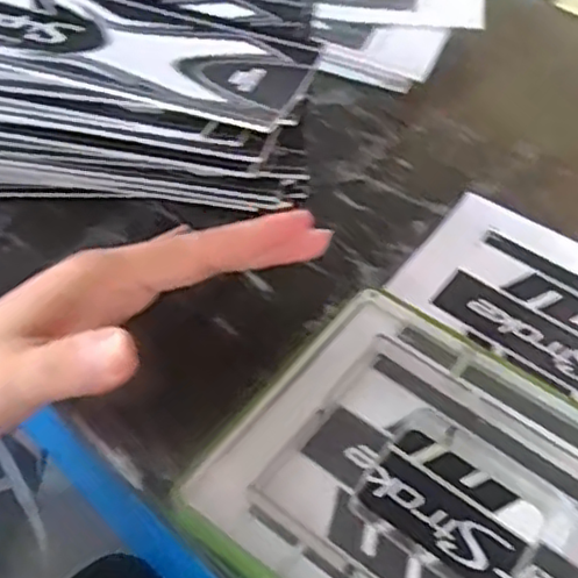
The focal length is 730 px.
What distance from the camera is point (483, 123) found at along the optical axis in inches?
17.92

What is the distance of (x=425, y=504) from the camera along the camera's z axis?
0.29 m

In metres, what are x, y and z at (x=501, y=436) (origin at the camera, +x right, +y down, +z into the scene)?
(0.083, 0.059, 0.294)

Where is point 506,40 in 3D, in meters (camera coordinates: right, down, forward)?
(0.137, -0.158, 0.488)

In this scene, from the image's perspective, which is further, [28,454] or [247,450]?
[28,454]

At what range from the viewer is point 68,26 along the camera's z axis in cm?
36.1

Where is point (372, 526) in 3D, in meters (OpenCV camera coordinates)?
(0.031, 0.090, 0.276)

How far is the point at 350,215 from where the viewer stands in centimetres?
39.5

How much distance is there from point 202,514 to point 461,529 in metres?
0.10

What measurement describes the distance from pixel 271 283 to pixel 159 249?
0.324ft

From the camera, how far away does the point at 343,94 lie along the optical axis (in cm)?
46.1

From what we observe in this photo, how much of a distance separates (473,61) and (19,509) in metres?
0.72

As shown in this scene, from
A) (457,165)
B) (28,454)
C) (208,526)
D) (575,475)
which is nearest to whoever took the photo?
(208,526)

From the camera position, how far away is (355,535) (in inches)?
10.76

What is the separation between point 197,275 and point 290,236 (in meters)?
0.04

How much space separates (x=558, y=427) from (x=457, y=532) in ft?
0.20

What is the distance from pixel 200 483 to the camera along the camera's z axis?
269 mm

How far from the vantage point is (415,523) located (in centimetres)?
28.5

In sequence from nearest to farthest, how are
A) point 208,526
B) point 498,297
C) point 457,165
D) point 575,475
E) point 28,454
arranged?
1. point 208,526
2. point 575,475
3. point 498,297
4. point 457,165
5. point 28,454

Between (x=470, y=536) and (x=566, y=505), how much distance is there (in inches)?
1.52

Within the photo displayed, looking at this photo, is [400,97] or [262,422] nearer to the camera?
[262,422]

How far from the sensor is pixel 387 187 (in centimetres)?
41.3

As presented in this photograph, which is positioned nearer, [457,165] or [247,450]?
[247,450]
